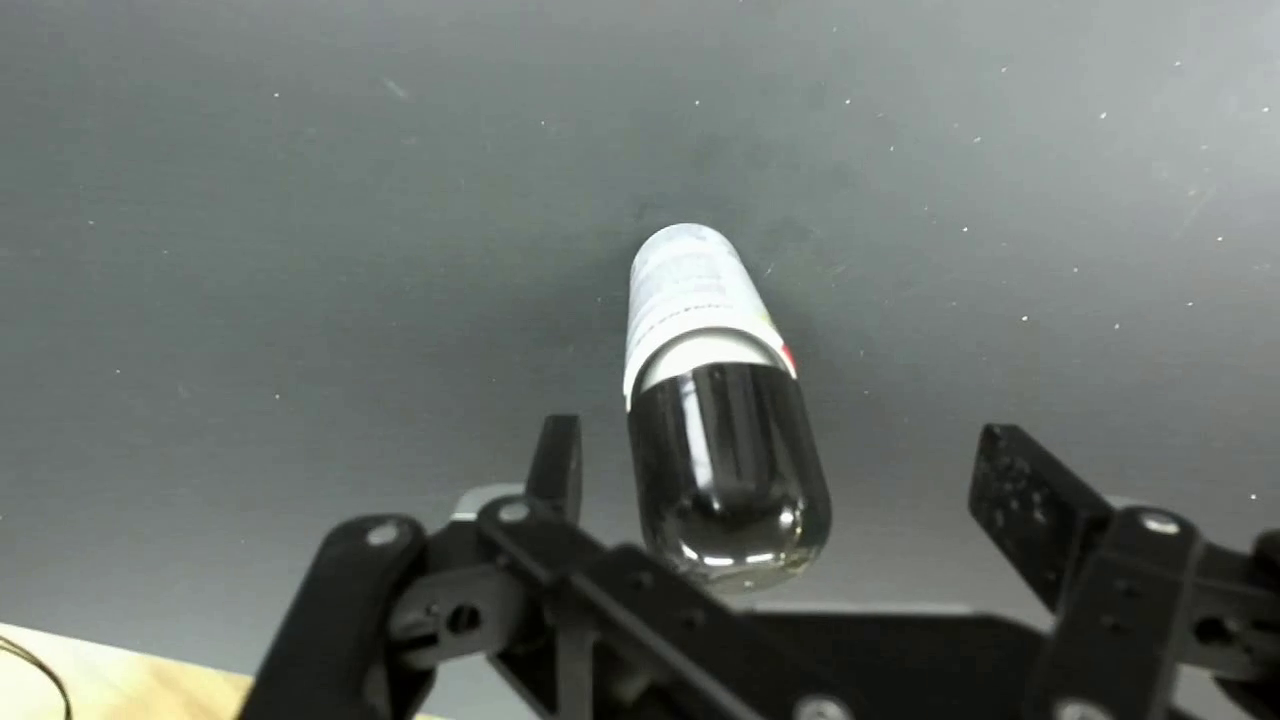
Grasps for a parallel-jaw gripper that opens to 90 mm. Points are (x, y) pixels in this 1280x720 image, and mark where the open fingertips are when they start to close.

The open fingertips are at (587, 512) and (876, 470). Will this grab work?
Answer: Yes

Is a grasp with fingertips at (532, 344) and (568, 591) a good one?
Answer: No

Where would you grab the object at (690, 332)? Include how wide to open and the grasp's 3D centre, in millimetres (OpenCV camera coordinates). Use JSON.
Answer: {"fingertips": [[585, 499], [868, 430]], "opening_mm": 80, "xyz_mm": [22, 28, 203]}

